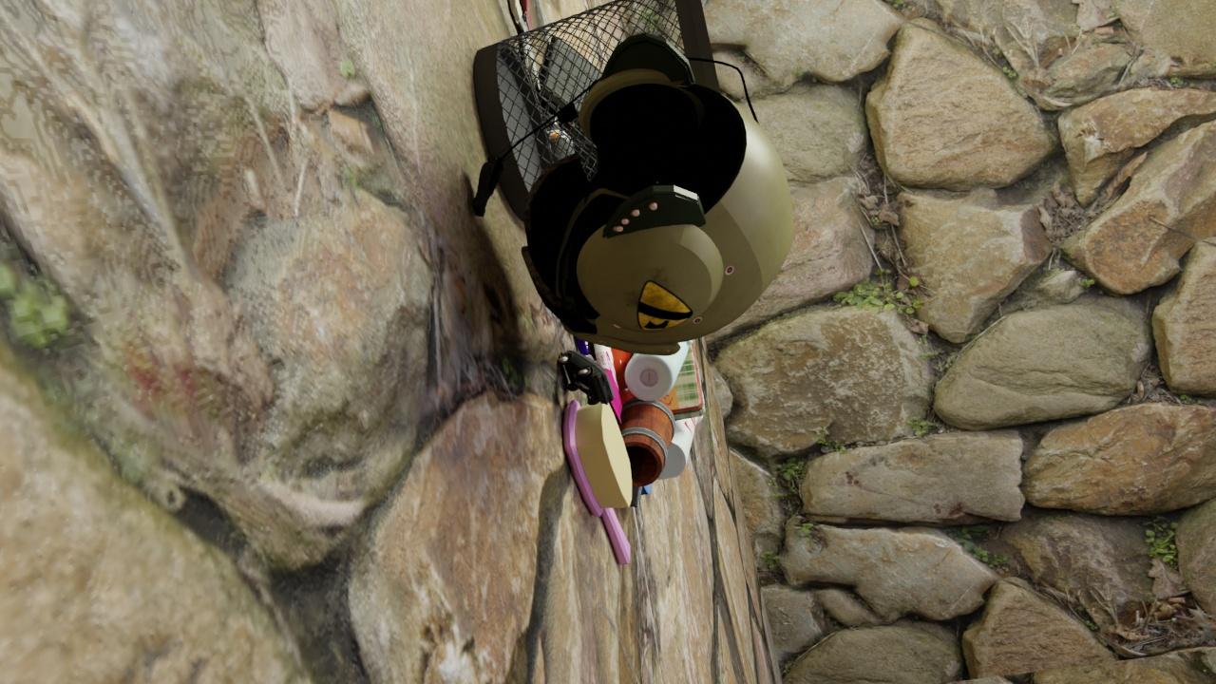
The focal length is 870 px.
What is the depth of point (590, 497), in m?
0.949
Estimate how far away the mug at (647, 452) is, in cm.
113.2
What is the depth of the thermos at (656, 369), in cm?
120.5
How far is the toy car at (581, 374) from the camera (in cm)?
92.8
